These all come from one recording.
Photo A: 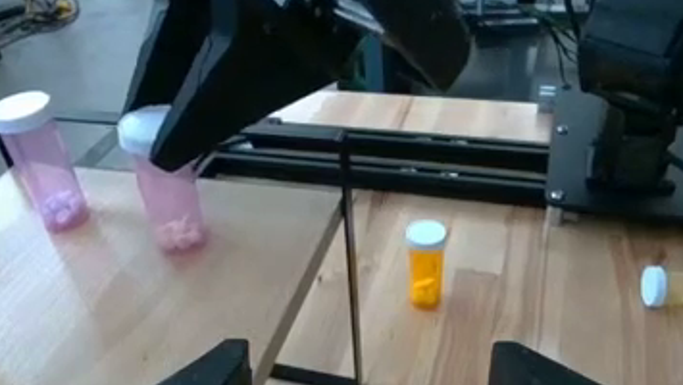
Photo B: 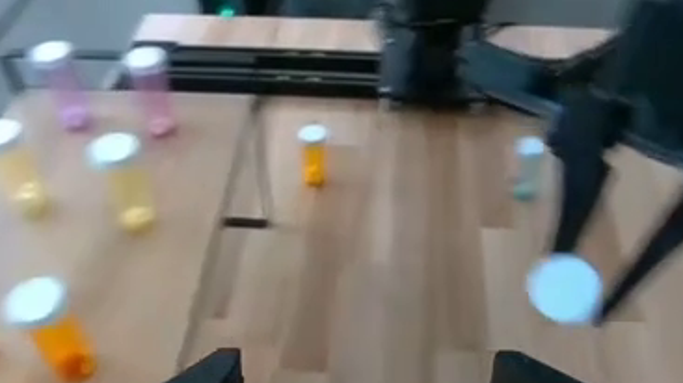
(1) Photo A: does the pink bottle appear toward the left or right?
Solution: left
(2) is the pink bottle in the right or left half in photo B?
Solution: left
